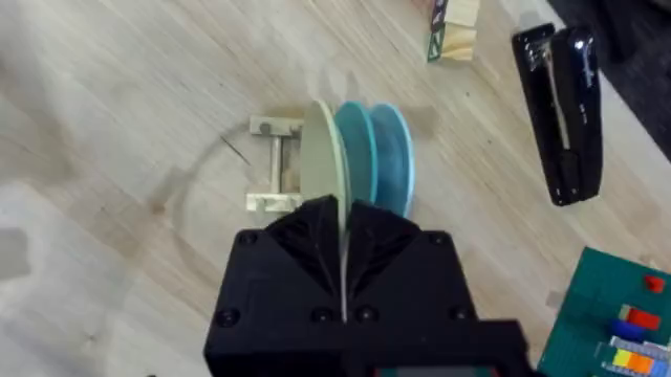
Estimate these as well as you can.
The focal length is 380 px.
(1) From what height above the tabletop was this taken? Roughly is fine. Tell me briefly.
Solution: The camera is at 35 cm.
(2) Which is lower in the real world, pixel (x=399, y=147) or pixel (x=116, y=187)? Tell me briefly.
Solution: Pixel (x=116, y=187) is lower.
